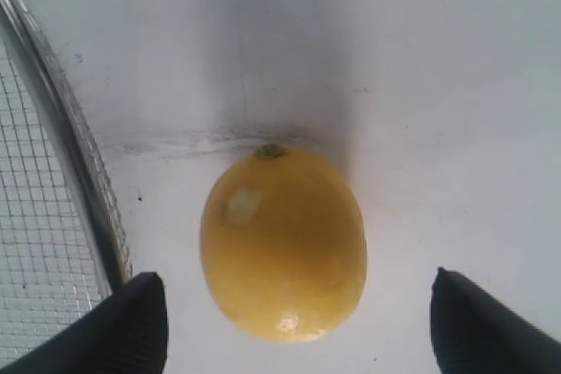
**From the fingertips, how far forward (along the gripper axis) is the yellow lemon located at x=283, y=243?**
About 16 millimetres along the axis.

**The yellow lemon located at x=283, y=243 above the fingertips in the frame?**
Yes.

